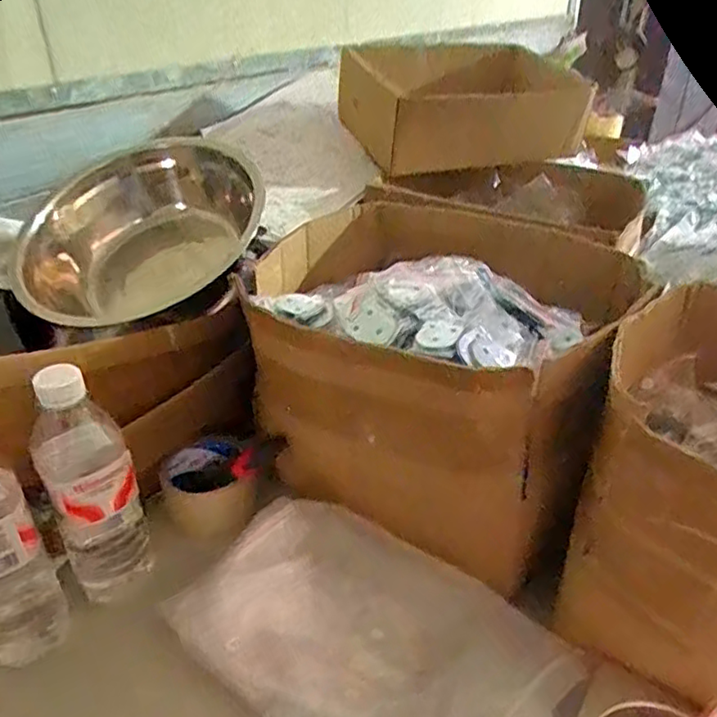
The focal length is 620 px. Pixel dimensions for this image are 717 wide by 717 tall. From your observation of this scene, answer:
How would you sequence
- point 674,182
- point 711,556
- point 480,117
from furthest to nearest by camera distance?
point 674,182 → point 480,117 → point 711,556

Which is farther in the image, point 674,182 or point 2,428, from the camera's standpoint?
point 674,182

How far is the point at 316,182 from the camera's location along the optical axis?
775mm

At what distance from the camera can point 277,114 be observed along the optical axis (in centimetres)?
92.8

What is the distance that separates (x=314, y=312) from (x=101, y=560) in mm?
277

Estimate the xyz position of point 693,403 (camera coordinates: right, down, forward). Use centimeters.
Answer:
(25.4, 3.4, 46.8)

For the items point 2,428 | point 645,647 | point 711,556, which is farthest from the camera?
point 2,428

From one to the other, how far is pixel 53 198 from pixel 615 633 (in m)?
0.647

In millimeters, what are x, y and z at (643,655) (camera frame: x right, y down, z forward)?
(194, 202, 420)

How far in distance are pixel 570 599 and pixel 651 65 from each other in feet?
7.893

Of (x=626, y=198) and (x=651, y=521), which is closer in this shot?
(x=651, y=521)

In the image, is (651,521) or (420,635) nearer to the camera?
(651,521)

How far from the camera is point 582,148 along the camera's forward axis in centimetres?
120.7

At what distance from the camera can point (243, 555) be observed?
51.3 cm

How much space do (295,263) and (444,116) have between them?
0.978ft

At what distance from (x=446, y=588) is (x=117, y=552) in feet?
0.908

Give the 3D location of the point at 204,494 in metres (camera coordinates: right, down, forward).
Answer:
(-0.146, 0.129, 0.585)

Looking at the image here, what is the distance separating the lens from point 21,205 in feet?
2.365

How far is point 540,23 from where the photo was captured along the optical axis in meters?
1.730

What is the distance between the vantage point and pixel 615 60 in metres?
2.194

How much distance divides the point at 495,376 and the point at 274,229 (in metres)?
0.387

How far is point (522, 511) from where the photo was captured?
477 millimetres

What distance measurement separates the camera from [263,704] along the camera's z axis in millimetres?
456
